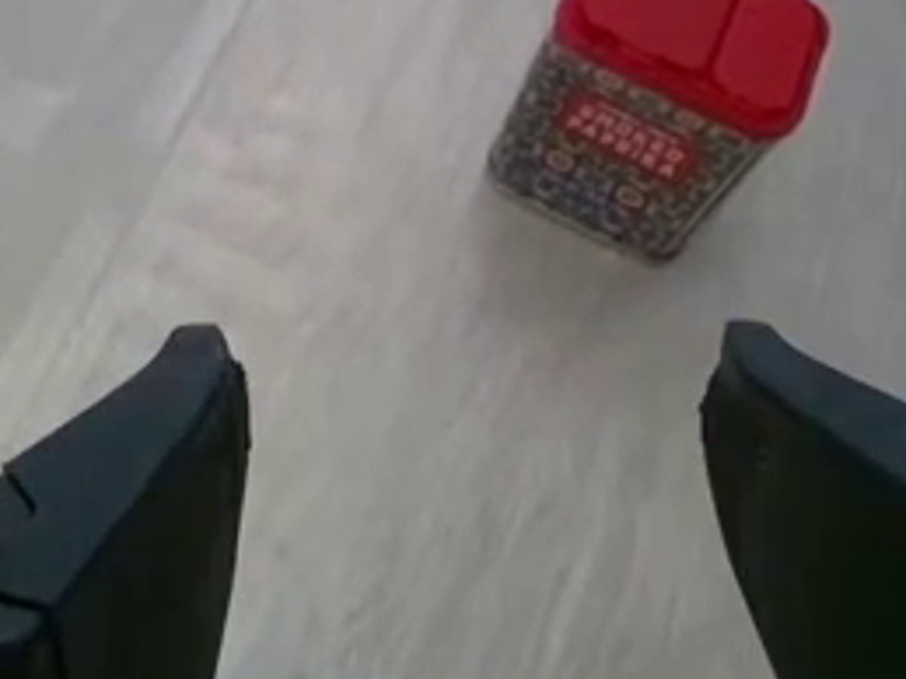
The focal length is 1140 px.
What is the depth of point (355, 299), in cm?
32.0
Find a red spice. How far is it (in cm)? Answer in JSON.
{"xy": [655, 92], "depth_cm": 28.6}
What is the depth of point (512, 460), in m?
0.304
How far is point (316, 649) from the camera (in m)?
0.275
